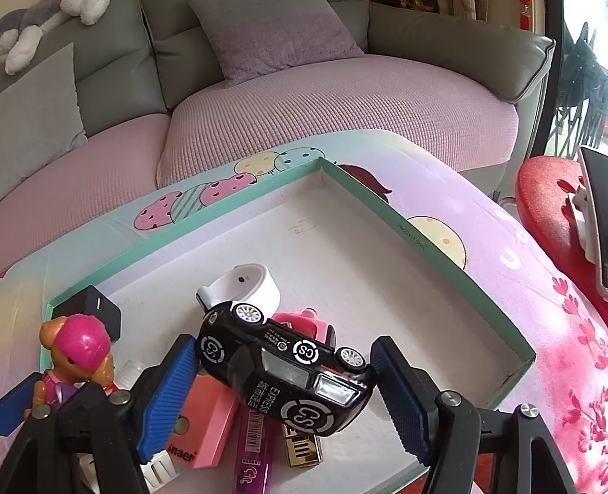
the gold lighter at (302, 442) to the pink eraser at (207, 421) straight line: 5.0cm
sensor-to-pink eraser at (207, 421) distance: 12.5cm
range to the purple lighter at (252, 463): 11.7cm
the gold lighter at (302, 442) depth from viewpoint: 11.6cm
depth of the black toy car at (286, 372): 8.9cm
